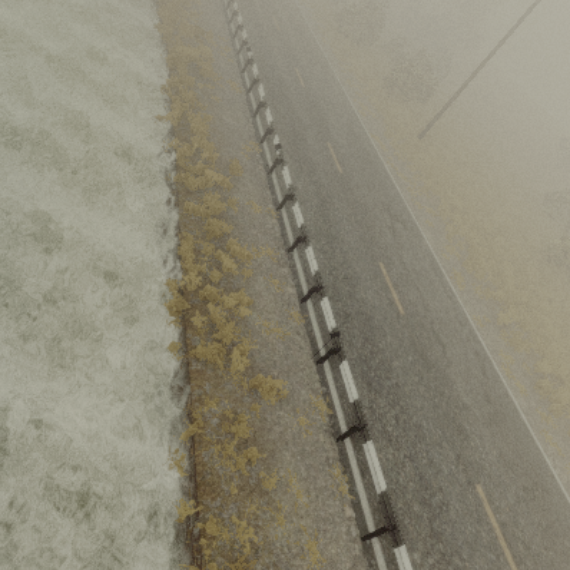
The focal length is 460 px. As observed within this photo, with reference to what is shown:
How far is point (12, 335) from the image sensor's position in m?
9.88

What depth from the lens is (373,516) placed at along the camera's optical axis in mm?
10773

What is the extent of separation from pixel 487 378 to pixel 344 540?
26.3ft

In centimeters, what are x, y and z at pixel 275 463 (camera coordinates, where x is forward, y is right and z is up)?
(1055, -21, -377)

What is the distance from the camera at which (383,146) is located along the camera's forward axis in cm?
2450

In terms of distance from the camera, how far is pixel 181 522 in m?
9.14

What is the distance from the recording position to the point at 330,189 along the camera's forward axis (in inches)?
726

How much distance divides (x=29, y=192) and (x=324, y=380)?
9.49m

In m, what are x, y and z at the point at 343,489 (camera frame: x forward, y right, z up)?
(10.90, 1.27, -4.42)

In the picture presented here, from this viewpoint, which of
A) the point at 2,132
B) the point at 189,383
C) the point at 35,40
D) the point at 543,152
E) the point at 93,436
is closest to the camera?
the point at 93,436

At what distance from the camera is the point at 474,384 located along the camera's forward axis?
1520cm

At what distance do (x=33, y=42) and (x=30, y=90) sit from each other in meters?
3.43

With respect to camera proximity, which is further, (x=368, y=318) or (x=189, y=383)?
(x=368, y=318)

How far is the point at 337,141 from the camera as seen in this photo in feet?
71.2

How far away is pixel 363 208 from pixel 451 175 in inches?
405

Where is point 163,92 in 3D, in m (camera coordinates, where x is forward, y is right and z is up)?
(18.10, -5.05, 8.08)

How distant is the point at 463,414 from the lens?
14.0 metres

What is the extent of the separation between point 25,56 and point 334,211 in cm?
1287

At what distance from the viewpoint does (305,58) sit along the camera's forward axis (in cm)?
2726

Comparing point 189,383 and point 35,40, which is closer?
point 189,383

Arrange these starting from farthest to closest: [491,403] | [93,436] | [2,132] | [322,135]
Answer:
[322,135], [491,403], [2,132], [93,436]
